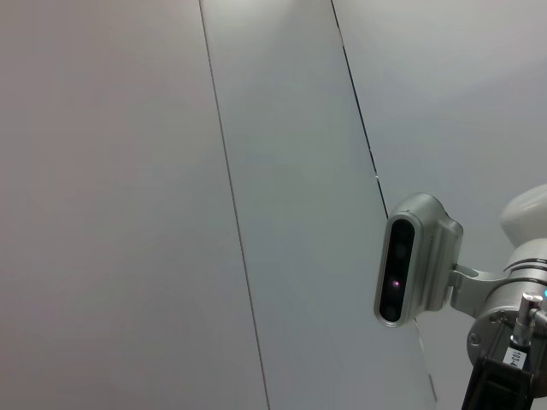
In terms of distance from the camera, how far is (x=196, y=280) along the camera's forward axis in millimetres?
499

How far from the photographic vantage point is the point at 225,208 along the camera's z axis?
56.1 centimetres

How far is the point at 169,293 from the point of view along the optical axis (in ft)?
1.546

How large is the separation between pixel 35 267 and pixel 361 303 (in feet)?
1.467

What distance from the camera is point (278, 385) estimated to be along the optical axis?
54.5 cm

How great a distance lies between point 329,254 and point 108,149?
0.333 metres

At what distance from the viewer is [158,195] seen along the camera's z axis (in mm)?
498

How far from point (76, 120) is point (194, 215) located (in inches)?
5.61

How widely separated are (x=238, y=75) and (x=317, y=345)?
1.135 feet

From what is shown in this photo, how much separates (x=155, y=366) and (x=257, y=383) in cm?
12.3

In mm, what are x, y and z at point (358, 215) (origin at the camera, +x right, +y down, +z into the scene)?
(134, 12, 768)

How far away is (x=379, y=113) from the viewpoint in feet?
2.714

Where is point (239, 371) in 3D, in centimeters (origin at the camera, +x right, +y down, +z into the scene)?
(-2.7, 15.9, 50.4)

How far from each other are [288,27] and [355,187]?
0.257 metres

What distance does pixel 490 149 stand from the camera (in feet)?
2.390

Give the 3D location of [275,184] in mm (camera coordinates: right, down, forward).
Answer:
(10, -29, 648)

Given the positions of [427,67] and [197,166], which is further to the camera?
[427,67]

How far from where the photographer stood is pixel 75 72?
1.547ft

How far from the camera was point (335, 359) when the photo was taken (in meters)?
0.633

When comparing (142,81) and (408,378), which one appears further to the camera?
(408,378)
